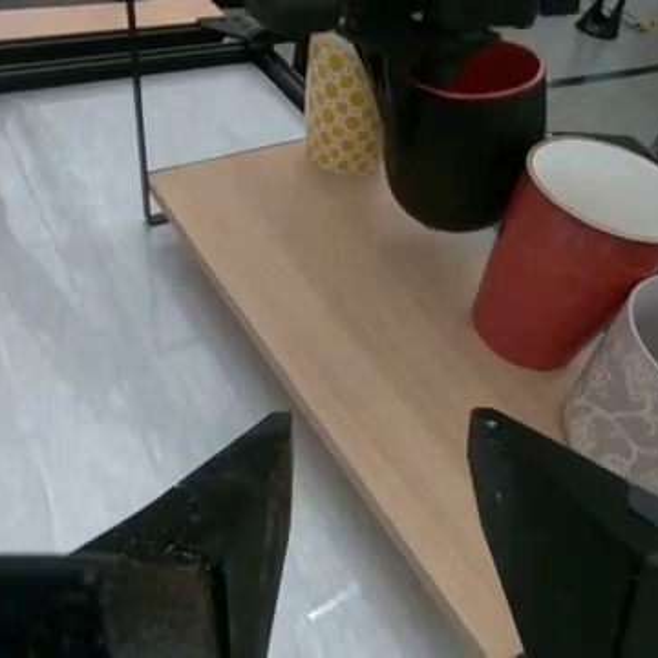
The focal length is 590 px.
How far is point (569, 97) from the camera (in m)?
2.669
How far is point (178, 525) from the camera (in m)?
0.064
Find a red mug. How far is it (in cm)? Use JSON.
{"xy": [600, 216], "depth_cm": 29.1}
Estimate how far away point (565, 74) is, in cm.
282.4
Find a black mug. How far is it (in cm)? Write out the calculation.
Pixel: (461, 121)
Opposite edges: (384, 146), (544, 129)
Span in pixels = sqrt((544 - 384)^2 + (146 - 129)^2) = 161 px
Physical span: about 9.5 cm
Depth = focal length * physical span / span in pixels = 590 * 9.5 / 161 = 34.8 cm
